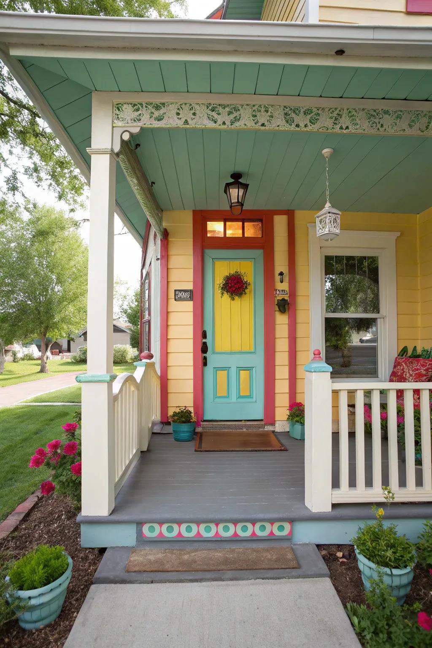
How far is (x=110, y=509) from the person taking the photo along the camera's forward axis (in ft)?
6.61

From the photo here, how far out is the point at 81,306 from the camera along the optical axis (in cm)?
1505

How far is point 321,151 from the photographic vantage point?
8.98 feet

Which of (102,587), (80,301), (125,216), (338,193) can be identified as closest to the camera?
(102,587)

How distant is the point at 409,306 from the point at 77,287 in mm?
13443

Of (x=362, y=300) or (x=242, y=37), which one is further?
(x=362, y=300)

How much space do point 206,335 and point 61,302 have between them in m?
12.2

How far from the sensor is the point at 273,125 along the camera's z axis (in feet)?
7.34

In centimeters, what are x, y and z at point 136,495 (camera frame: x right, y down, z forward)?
(-52, 112, 225)

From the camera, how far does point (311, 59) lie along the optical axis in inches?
75.7

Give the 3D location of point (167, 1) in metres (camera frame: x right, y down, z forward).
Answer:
(-1.02, -6.75, 7.22)

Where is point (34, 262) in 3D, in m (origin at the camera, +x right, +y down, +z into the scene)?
(-7.13, -2.43, 13.52)

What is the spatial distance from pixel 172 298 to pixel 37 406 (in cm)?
441

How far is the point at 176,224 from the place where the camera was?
3.91 metres

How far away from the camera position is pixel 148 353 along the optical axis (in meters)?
3.41

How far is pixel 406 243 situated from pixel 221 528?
12.1 ft

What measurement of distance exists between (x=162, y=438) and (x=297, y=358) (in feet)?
5.61

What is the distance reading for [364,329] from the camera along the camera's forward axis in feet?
13.2

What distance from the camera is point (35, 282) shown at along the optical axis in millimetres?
13500

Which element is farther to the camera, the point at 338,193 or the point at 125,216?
the point at 125,216

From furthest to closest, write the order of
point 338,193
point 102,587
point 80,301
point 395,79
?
point 80,301, point 338,193, point 395,79, point 102,587

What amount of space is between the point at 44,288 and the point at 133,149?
12.9m

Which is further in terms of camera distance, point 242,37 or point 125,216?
point 125,216
